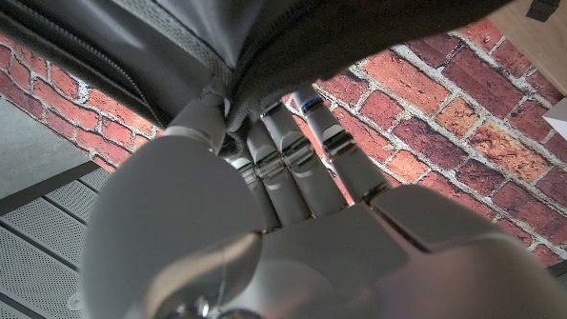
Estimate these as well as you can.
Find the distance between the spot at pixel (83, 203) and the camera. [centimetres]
Around 114.8 centimetres.
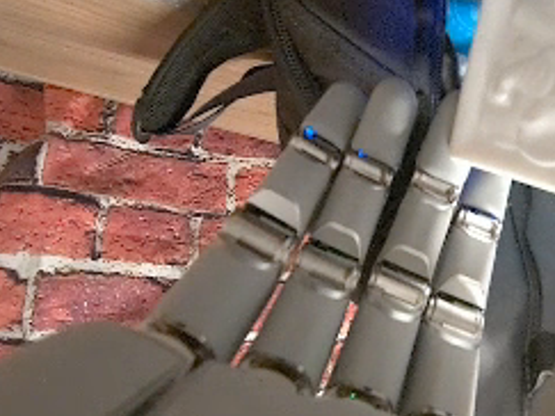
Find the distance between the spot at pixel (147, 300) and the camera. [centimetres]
Around 61.1 centimetres.
